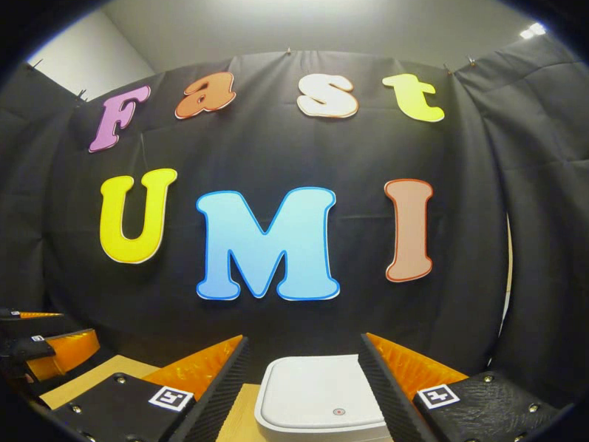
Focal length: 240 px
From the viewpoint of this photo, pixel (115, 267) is 55.7 centimetres away.
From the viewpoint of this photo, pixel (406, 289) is 56.8 centimetres away.
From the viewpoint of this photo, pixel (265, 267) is 54.6 centimetres away.
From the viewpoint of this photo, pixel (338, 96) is 65.2 centimetres away.
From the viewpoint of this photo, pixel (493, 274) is 51.1 centimetres away.
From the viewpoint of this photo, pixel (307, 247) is 55.3 centimetres away.
